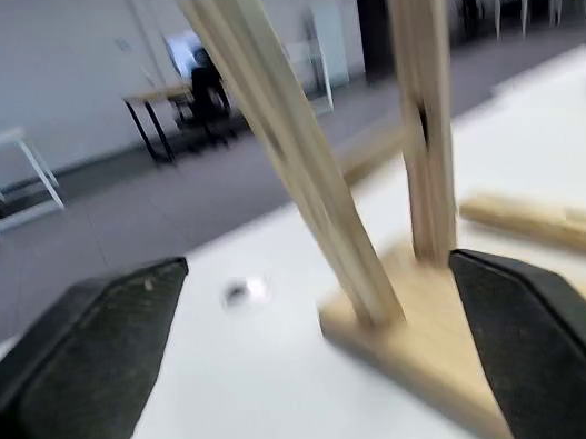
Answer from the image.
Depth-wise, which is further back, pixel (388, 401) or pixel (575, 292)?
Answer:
pixel (388, 401)
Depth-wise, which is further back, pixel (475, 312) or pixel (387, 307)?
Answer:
pixel (387, 307)
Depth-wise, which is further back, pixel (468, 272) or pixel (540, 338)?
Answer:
pixel (468, 272)
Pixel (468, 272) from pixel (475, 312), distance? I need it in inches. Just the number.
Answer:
0.4
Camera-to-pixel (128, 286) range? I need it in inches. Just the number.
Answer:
2.7
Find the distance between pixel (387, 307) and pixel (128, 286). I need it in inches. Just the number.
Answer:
7.1
